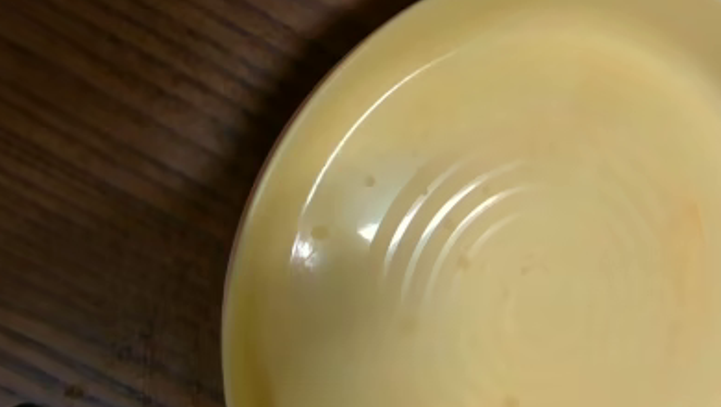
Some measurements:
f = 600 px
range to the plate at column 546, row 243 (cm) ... 17.5
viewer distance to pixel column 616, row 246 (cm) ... 18.1
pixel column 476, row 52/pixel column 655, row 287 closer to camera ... pixel column 476, row 52
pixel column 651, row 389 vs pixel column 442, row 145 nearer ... pixel column 442, row 145
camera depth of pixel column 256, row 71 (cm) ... 15.6
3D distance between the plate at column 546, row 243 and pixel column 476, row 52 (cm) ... 5.8
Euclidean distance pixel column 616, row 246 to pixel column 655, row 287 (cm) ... 2.0
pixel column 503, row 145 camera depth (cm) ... 16.7
